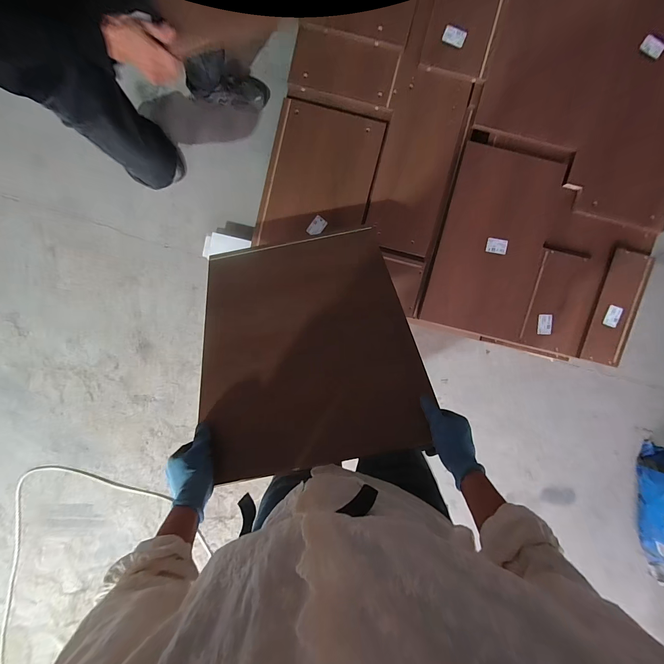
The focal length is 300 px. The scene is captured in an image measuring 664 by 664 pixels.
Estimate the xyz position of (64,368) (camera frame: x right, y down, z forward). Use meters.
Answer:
(-1.180, 0.163, 1.339)

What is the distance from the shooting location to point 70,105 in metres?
0.715

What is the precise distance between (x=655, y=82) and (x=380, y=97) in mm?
800

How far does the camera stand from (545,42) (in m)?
0.864

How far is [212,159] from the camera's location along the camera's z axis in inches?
47.75

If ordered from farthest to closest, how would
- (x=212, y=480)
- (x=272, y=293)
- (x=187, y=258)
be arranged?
(x=187, y=258) → (x=272, y=293) → (x=212, y=480)

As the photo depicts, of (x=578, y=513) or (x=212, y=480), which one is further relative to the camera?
(x=578, y=513)

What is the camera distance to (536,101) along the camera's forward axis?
899 millimetres

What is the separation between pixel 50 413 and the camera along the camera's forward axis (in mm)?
1361

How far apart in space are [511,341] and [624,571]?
1.322m

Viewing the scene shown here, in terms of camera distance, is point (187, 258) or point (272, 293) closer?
point (272, 293)

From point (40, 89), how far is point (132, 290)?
0.717 m

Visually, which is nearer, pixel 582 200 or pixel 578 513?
pixel 582 200

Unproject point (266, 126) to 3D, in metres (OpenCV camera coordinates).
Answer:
(-0.258, -0.817, 1.205)

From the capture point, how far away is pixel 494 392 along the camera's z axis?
1332mm

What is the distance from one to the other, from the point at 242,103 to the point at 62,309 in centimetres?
113.1

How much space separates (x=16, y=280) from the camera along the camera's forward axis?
1.325m

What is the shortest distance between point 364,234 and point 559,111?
2.429ft

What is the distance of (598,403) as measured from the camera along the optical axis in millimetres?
1328

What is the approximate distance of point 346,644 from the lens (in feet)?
0.567

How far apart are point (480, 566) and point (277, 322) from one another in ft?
1.856

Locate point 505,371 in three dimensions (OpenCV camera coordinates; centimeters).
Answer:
(75.2, 17.1, 131.9)

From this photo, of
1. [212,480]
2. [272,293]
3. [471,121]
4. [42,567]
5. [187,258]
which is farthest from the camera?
[42,567]
